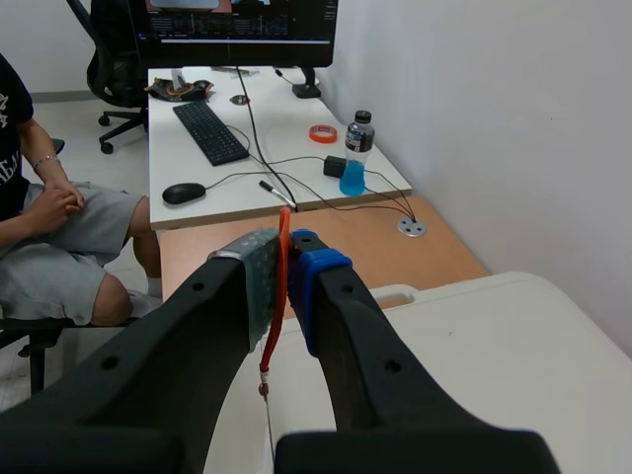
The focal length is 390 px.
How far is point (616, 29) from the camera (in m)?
0.541
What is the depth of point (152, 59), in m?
1.152
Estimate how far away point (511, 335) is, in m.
0.485
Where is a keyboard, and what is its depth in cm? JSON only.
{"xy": [222, 148], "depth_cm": 113.0}
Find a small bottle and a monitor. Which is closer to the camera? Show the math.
Small bottle: pixel (360, 132), depth ≈ 91.6 cm
Monitor: pixel (181, 34), depth ≈ 112.9 cm
Comparison: 91.6 < 112.9
Closer: small bottle
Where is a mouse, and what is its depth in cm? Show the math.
Location: (183, 193)
Edge pixels: (163, 197), (205, 189)
Size in pixels = √((205 − 163)² + (197 − 189)²) = 43 px
Real size ≈ 10.4 cm
Depth = focal length × real size ÷ size in pixels = 390 × 10.4 ÷ 43 = 94.3 cm
